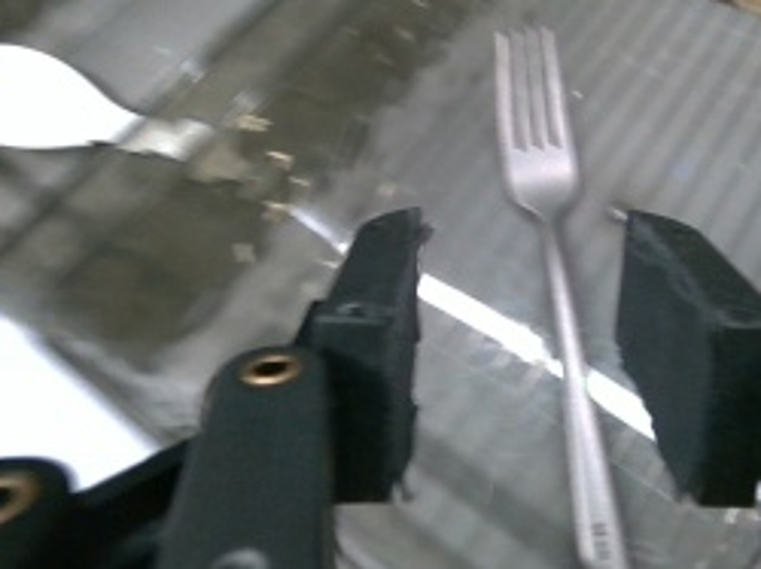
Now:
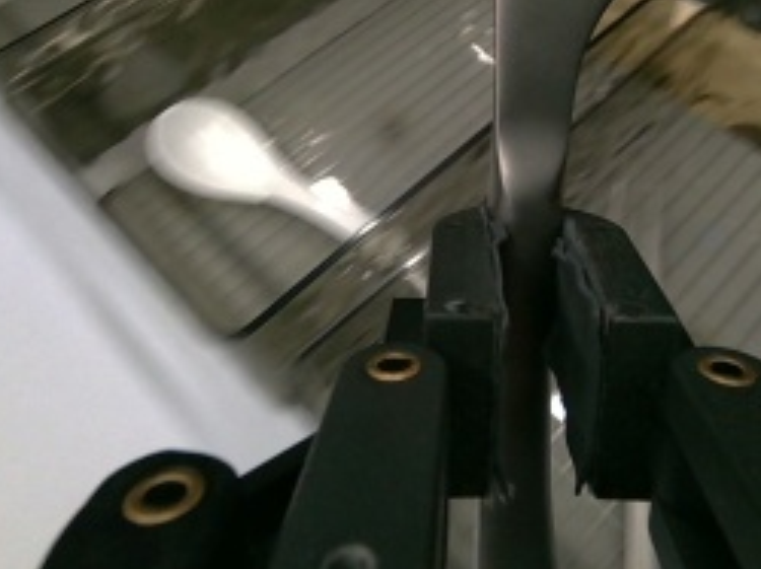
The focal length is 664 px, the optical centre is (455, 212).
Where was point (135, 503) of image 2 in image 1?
on the gripper
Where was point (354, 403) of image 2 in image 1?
on the gripper
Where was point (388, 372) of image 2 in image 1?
on the gripper
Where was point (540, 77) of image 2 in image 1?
moved
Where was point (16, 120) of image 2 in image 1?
out of view
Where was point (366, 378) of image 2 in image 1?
on the gripper
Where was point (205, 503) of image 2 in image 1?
on the gripper
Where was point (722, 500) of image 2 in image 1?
on the gripper
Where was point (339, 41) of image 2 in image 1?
out of view
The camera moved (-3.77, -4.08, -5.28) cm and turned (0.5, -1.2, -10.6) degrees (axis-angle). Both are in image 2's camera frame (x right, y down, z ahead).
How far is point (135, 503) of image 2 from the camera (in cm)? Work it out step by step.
In image 1: it moves with the camera, so can't triangulate
Depth: about 5.5 cm
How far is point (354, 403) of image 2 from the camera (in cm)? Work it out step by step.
In image 1: it moves with the camera, so can't triangulate
Depth: about 6.2 cm
